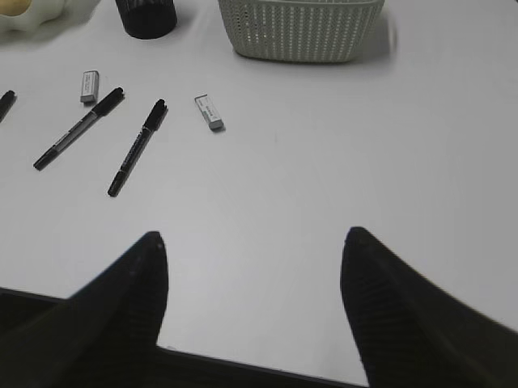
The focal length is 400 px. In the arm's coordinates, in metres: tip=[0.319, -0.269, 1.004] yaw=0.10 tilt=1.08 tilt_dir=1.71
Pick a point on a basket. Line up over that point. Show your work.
Basket: at (299, 29)
Going straight down, the gripper lands: below the image
Gap right in the image ≈ 0.049 m
Gap up in the image ≈ 0.376 m
Image right, in the arm's axes = (cos(yaw), sin(yaw)) = (cos(0.10), sin(0.10)) = (0.995, 0.100)
Image up, in the arm's axes = (-sin(yaw), cos(yaw)) = (-0.100, 0.995)
Move = gap right × image right + gap up × image up = 0.049 × (0.995, 0.100) + 0.376 × (-0.100, 0.995) = (0.011, 0.379) m
Goal = tip + move = (0.319, -0.269) + (0.011, 0.379) = (0.330, 0.110) m
Length of the move = √(0.011² + 0.379²) = 0.379 m
Already lined up (within 0.02 m)? 0.379 ≥ 0.02, so no
